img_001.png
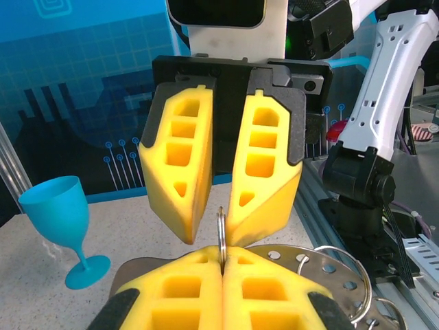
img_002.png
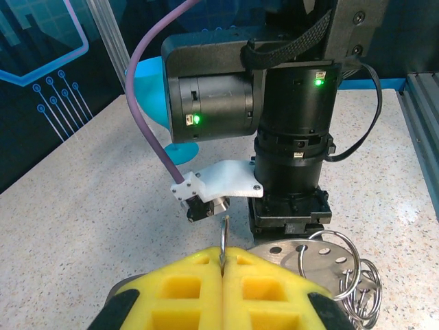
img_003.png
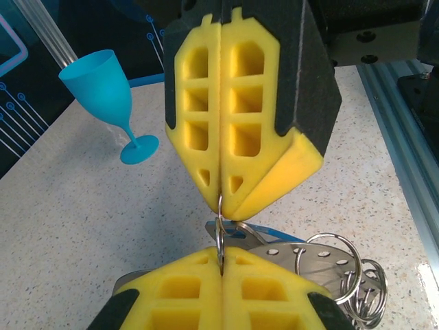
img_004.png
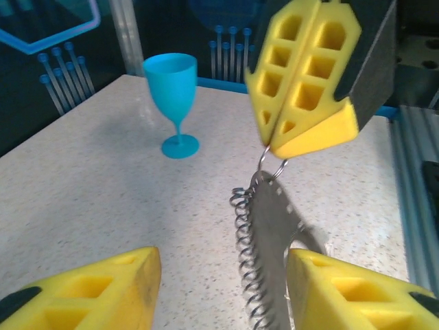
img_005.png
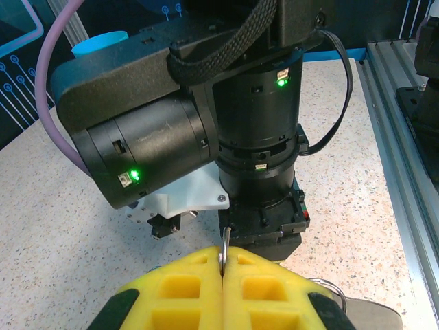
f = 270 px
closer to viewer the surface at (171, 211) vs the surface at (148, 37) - The surface at (148, 37)
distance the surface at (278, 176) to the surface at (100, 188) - 4.4 inches
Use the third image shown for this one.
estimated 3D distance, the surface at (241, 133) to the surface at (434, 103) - 14.0 inches
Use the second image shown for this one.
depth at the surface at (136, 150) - 21.2 inches
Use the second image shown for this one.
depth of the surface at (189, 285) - 2.9 inches
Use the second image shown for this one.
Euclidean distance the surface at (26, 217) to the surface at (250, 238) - 14.8 inches
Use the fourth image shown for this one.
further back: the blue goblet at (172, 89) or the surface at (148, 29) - The surface at (148, 29)
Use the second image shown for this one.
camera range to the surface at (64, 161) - 21.9 inches
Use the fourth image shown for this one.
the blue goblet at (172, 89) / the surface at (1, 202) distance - 13.0 inches
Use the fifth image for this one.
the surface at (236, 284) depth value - 2.6 inches
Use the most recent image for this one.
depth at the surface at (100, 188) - 4.3 inches
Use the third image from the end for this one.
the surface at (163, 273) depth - 2.8 inches
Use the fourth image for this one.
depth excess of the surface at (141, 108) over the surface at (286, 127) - 20.5 inches
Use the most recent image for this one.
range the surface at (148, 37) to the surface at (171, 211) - 4.8 inches
